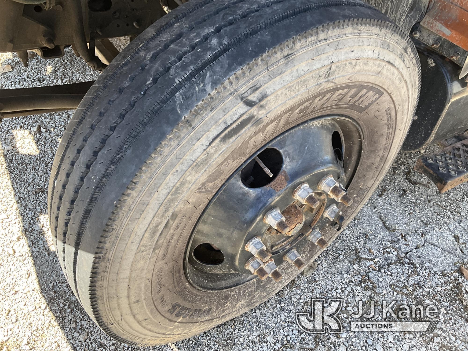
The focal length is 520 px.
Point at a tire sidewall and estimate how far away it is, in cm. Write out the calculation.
Position in the image: (225, 150)
Endpoints: (101, 316), (389, 31)
Size in the image = √((389 − 101)² + (316 − 31)²) = 405 px
Real size ≈ 82.0 cm
Distance from the camera = focal length × real size / size in the image = 520 × 82.0 / 405 = 105.3 cm
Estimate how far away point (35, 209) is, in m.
1.75
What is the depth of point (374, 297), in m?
1.55
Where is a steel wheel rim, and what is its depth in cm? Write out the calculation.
Position in the image: (274, 197)
Endpoints: (191, 282), (354, 122)
Size in the image = √((354 − 191)² + (282 − 122)²) = 228 px
Real size ≈ 53.6 cm
Distance from the camera = focal length × real size / size in the image = 520 × 53.6 / 228 = 122.2 cm
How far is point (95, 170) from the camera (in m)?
1.02
